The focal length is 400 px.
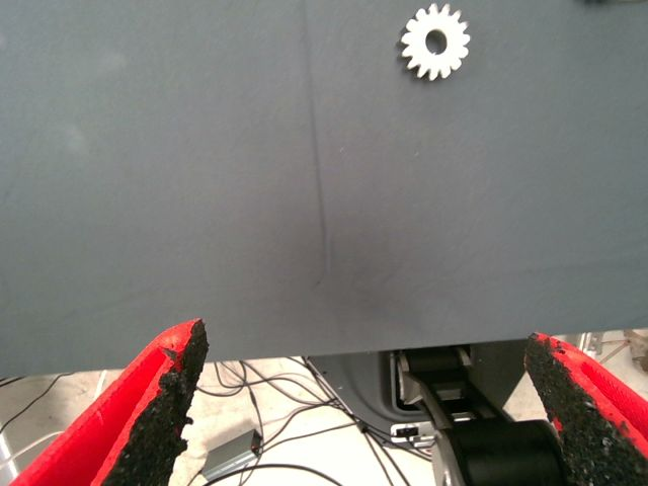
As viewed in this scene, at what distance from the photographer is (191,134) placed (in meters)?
0.283

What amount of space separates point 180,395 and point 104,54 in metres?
0.277

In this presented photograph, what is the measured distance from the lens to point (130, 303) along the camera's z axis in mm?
322

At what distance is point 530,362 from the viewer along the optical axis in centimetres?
9.5

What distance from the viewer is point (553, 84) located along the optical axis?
278 millimetres

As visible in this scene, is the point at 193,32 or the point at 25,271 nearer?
the point at 193,32

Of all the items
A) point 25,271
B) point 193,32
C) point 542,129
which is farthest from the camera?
point 25,271

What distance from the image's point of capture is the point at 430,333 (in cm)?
33.7

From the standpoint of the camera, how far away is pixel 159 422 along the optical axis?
0.070m

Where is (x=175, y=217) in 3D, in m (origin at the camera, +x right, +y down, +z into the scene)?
(-0.118, -0.024, 0.301)

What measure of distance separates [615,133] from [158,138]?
1.100 ft

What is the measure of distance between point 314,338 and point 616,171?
0.889 ft

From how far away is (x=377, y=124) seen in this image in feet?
0.927

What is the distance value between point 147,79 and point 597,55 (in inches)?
12.37

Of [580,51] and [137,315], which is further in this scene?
[137,315]

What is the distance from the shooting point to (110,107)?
27.7 cm

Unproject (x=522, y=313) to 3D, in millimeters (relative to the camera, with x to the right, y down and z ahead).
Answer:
(163, 55, 334)

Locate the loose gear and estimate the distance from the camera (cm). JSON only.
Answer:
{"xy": [435, 43], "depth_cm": 26.8}
